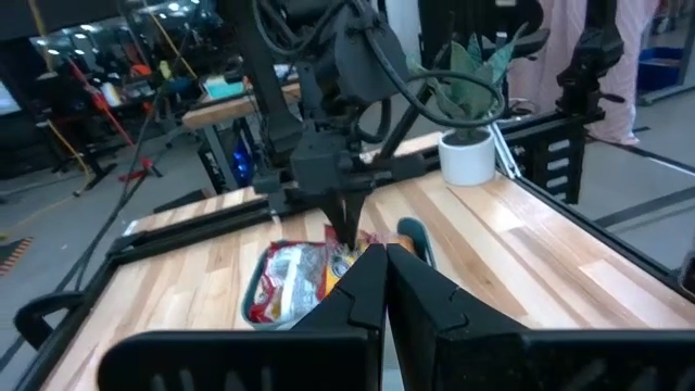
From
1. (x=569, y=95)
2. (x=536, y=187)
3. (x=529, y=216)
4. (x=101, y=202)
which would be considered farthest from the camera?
(x=101, y=202)

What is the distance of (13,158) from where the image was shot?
163.52 inches

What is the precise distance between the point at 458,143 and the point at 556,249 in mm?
247

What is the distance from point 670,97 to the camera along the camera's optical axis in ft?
8.384

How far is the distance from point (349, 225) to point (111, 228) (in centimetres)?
303.5

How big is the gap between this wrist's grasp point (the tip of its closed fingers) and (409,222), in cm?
32.9

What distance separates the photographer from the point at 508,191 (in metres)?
0.572

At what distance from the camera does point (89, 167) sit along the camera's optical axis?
4021mm

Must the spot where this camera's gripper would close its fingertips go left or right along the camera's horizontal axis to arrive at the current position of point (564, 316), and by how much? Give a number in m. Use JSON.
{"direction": "right", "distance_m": 0.207}

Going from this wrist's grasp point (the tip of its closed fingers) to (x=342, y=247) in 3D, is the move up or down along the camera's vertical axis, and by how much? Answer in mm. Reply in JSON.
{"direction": "down", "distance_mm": 35}

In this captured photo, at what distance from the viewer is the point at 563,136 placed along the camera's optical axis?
0.707m

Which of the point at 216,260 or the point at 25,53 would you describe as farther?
the point at 25,53

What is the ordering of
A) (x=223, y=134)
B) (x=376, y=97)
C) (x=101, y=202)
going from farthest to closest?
(x=101, y=202), (x=223, y=134), (x=376, y=97)

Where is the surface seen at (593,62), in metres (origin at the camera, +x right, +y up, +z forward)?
(0.438, 0.246, 0.629)

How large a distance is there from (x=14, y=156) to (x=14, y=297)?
2.892 metres

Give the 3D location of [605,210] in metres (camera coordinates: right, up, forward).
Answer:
(1.248, -0.057, 1.708)

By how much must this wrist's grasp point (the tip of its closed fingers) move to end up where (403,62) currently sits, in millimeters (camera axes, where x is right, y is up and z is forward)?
(34, 134, 186)

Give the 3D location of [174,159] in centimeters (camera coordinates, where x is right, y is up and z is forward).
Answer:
(-196.0, 43.8, 388.1)

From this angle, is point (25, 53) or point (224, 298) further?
point (25, 53)

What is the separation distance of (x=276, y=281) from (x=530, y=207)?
0.384 meters

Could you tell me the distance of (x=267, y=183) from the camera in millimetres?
632

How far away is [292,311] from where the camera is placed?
13.56 inches

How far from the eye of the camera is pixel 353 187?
1.178ft

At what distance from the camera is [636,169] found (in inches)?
75.53

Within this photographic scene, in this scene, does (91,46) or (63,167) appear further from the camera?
(63,167)

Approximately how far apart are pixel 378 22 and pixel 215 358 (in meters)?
0.296

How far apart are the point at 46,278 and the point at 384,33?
299.9 cm
